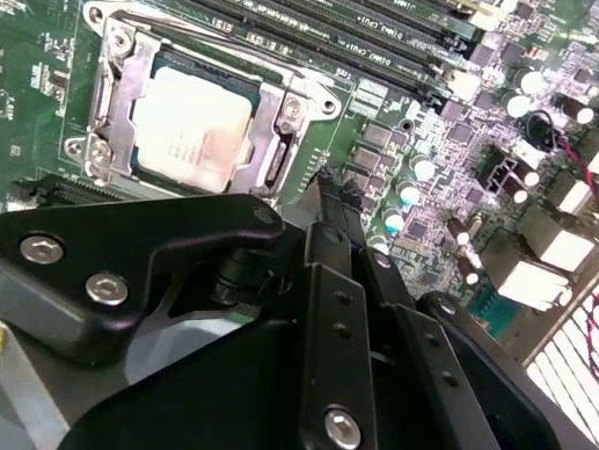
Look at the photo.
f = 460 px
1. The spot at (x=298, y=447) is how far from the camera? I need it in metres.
Somewhere near 0.059 metres.
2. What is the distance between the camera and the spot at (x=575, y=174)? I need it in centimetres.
About 18.2 centimetres from the camera.
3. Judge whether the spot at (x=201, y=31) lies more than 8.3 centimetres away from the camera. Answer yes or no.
Yes
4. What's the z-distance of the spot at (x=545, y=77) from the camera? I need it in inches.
About 6.9 inches from the camera.
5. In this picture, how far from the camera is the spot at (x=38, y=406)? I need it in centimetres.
It's roughly 6.4 centimetres from the lens.
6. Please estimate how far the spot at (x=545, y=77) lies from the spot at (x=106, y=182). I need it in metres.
My estimate is 0.184 metres.
